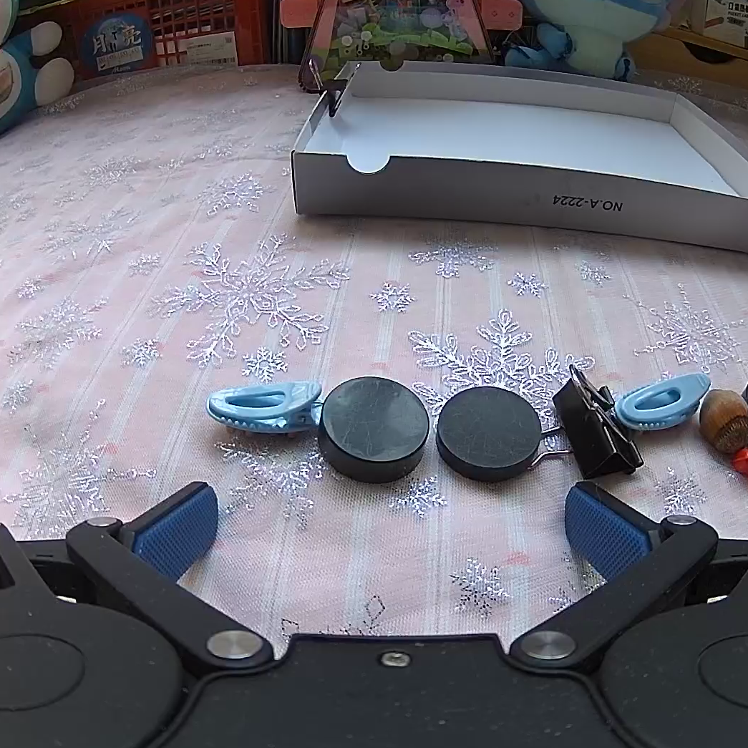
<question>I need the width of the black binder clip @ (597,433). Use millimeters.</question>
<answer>I'd say 17 mm.</answer>
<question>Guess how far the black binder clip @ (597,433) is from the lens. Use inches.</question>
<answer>Close to 6.2 in.</answer>
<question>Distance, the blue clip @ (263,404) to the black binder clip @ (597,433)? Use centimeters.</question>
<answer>Around 10.7 cm.</answer>
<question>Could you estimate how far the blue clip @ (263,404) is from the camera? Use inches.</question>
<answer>That's 6.7 in.</answer>
